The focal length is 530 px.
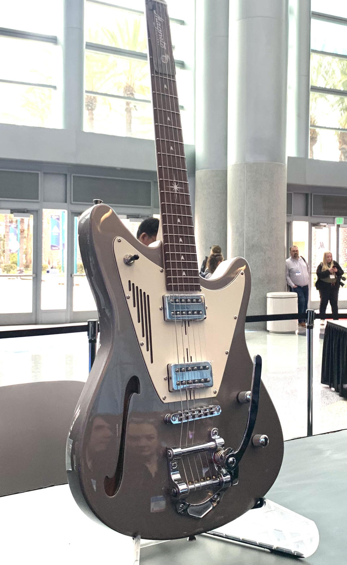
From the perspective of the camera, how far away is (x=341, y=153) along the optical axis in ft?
46.0

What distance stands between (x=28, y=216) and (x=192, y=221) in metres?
9.38

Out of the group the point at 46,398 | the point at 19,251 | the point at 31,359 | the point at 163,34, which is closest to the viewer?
the point at 163,34

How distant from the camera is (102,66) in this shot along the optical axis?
37.7ft

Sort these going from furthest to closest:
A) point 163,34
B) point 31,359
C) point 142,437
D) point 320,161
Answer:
point 320,161
point 31,359
point 163,34
point 142,437

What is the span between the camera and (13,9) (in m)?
10.6

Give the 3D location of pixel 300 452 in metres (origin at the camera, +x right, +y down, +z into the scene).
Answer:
(0.56, 0.75, 2.34)

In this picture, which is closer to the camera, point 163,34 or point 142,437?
point 142,437

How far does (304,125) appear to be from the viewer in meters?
12.8

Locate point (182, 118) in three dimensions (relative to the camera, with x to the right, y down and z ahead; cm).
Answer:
(21, -366, 1192)

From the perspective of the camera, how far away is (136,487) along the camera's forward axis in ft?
4.45

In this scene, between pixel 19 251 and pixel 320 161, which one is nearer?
pixel 19 251

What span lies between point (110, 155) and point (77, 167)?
2.44 feet

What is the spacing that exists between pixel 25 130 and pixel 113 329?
9250 millimetres

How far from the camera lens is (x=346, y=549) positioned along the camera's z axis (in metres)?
1.60

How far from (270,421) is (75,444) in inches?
24.7

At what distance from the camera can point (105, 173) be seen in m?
11.2

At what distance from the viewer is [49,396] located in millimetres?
2129

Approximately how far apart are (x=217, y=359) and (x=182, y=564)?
23.2 inches

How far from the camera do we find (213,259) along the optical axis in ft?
24.3

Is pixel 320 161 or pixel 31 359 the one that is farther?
pixel 320 161

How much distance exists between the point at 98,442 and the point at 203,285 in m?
0.59

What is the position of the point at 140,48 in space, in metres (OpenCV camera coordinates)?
(-0.73, -5.24, 11.95)
